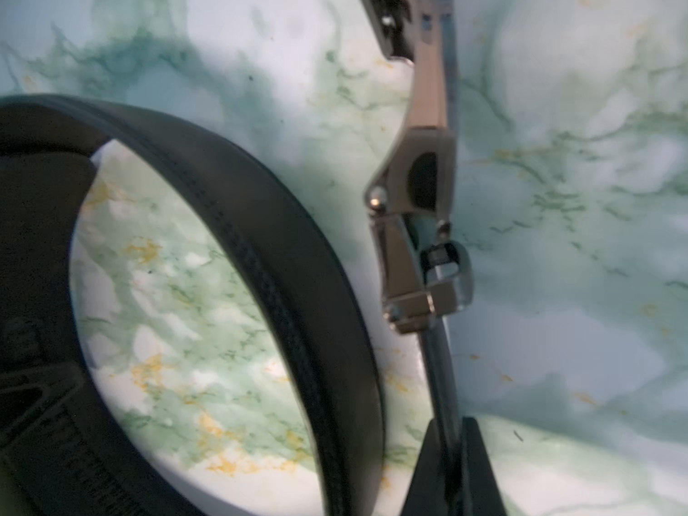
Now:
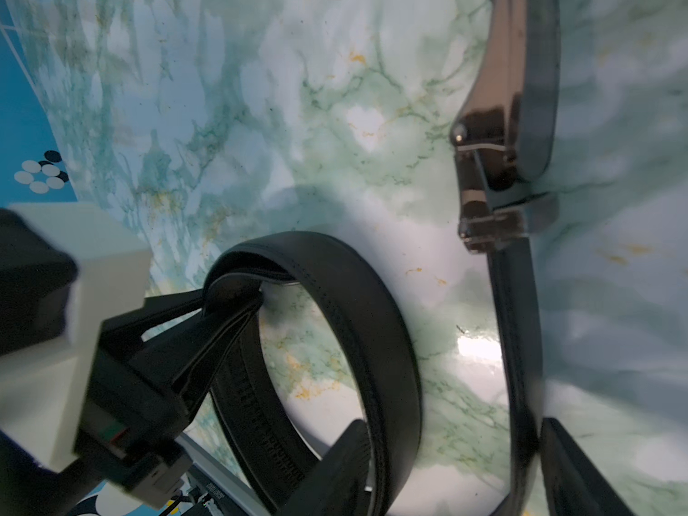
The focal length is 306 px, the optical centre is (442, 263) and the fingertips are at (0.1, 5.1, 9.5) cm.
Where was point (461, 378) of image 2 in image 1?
[505, 489]
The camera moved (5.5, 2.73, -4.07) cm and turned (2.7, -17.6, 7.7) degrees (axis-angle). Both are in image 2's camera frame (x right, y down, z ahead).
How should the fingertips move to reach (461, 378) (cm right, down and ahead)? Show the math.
In image 1: (505, 489)
Lens distortion: small
Without the rotation = (505, 489) rotated by (-2.7, 17.6, -7.7) degrees = (657, 528)
Parallax in x = 657 − 461 = 196 px
Pixels from centre = 657 − 442 = 215 px
Depth = (focal length × move right − pixels from centre × move ahead) / parallax = (306 × 5.5 − 215 × (-4.07)) / 196 = (1683 − (-875.05)) / 196 = 2558.05 / 196 = 13.1 cm
Right of the camera ≈ 0.8 cm
Down from the camera ≈ 4.6 cm
From the fingertips = (right, down, depth) − fingertips = (0.8, 4.6, 13.1) − (0.1, 5.1, 9.5) = (0.7, -0.5, 3.6) cm
Is that point where the fingertips would close? no
